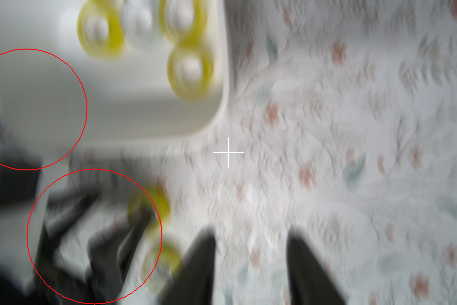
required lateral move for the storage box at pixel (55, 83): left
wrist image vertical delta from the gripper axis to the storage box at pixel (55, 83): up 1 cm
